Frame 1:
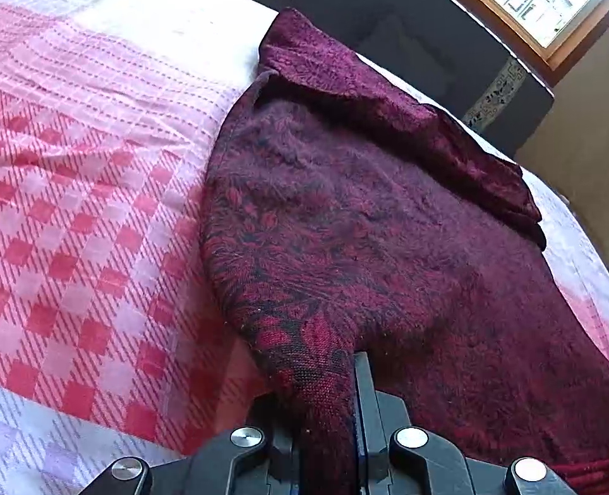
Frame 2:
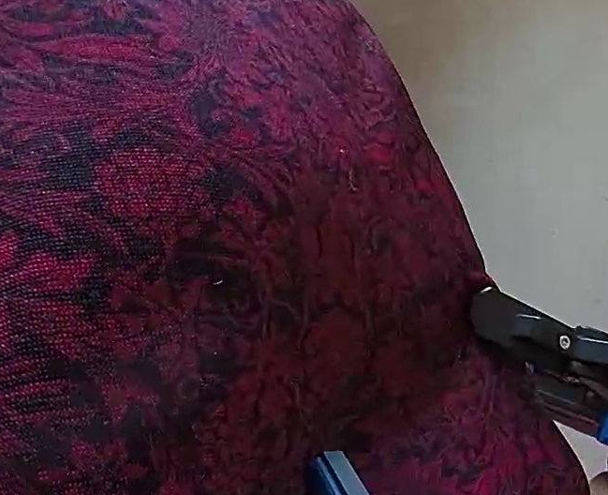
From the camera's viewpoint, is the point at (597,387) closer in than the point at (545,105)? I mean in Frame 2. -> Yes
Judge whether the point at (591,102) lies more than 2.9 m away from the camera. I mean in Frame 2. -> No
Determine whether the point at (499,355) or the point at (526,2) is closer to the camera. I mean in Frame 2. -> point at (499,355)
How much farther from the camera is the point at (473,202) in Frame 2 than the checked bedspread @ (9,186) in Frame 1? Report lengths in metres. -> 1.66
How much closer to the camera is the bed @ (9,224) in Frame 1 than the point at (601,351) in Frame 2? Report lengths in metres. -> 0.05
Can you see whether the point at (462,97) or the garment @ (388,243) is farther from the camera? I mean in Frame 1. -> point at (462,97)
